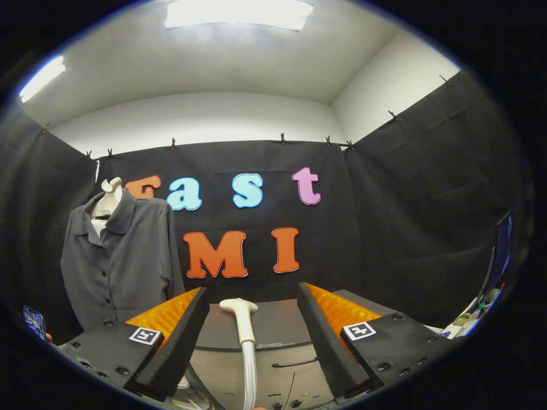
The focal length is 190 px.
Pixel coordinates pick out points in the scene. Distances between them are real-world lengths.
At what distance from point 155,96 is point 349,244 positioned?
3123 mm

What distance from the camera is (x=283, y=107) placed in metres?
2.246

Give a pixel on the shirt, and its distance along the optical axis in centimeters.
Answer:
(121, 256), 36.1 centimeters

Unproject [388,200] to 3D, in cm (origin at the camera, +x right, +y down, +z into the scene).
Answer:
(81.0, -4.0, 113.6)

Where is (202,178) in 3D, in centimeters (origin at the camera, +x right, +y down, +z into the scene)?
(-45.7, -20.2, 115.3)

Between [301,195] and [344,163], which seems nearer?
[301,195]

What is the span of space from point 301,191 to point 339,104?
2.057m

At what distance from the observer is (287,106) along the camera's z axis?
7.483ft

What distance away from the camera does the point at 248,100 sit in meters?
2.145

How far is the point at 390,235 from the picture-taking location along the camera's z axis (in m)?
1.085

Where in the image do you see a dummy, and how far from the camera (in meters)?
[109,190], 0.426 meters

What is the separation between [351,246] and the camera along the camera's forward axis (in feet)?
4.139

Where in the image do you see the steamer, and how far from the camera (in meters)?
(242, 319), 0.404 meters

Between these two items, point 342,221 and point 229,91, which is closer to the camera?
point 342,221

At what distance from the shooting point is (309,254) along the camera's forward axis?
3.900 ft

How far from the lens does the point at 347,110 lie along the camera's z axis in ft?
7.062

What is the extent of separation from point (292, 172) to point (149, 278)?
3.823 feet

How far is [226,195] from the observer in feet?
3.786

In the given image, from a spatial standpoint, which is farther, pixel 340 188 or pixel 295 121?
pixel 295 121

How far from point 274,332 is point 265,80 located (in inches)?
111.79
